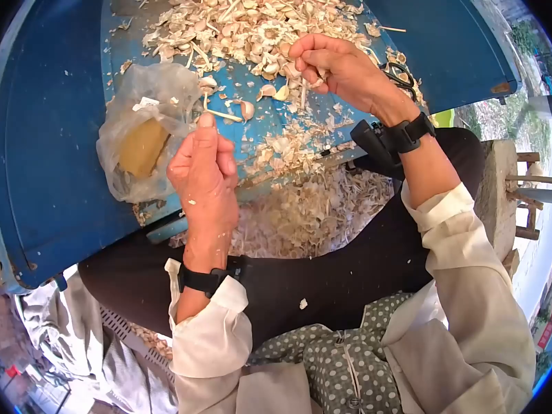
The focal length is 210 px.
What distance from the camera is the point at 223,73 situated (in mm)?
285

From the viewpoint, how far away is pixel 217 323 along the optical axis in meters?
0.196

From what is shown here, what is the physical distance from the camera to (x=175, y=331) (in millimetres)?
201

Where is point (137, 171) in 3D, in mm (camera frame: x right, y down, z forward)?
(-191, -50, 246)

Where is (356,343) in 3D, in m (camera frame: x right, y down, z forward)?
(0.089, 0.149, 0.185)

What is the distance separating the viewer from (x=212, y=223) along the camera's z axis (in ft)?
0.624

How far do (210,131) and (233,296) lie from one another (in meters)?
0.164

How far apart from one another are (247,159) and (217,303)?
20.0 cm

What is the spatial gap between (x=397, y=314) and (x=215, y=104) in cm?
42.3

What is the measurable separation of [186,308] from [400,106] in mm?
325

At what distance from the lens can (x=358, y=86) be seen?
0.182 metres

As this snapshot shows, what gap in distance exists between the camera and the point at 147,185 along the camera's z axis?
26.0 cm

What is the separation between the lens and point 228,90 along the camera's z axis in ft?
0.951

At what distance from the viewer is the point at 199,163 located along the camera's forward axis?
168 mm

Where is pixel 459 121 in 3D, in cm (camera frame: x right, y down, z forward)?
(104.3, -47.8, 78.8)

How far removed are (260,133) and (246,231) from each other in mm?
310

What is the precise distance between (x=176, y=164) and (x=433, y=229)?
12.37 inches

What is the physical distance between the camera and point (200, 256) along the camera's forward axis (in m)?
0.196
